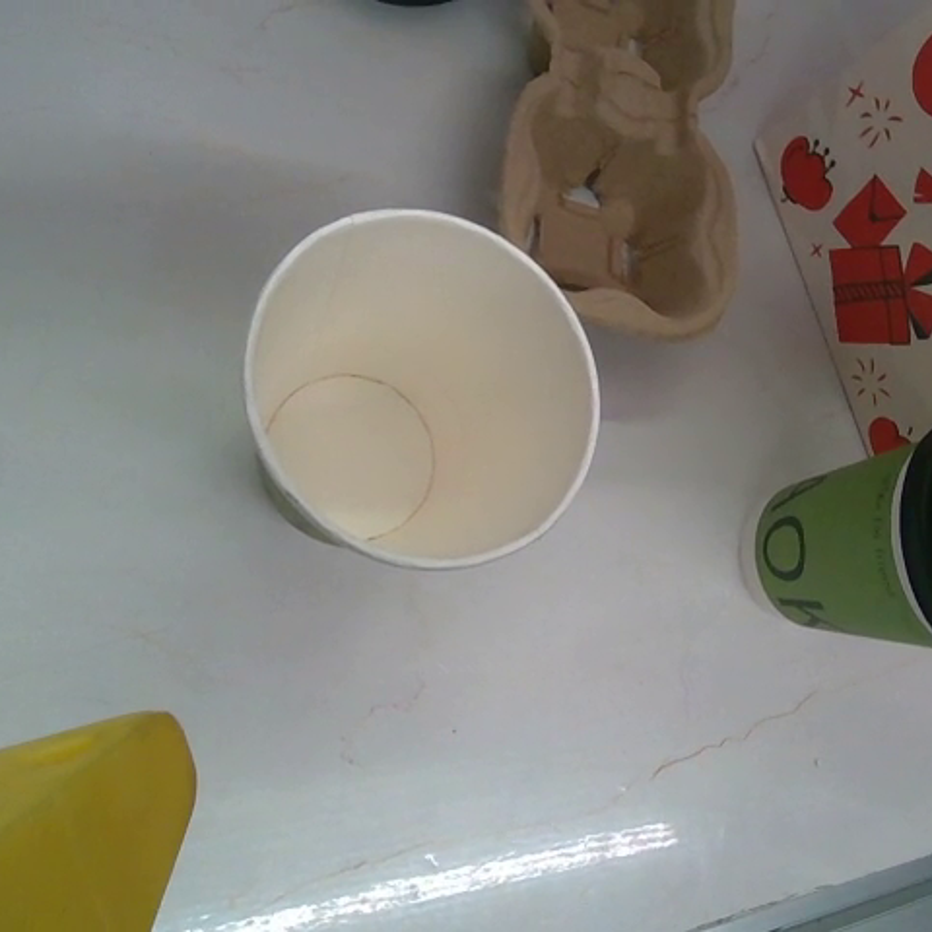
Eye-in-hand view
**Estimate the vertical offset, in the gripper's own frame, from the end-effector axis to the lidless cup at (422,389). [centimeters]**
Move the gripper 2.2 cm down.

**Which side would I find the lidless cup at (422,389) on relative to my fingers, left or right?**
The lidless cup at (422,389)? left.

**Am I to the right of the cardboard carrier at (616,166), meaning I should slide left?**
No.

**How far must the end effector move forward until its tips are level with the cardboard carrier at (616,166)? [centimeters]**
The cardboard carrier at (616,166): 28.2 cm.

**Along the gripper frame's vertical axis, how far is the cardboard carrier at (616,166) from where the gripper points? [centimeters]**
The gripper should go 4.6 cm up.

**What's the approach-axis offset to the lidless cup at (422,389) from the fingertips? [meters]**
0.189 m or so.

